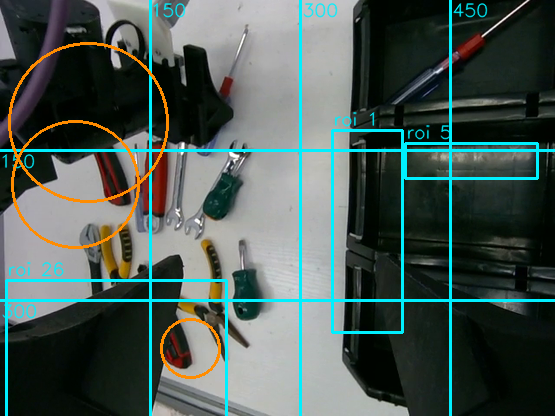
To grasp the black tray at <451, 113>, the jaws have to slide right.
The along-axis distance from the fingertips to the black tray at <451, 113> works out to 14.0cm.
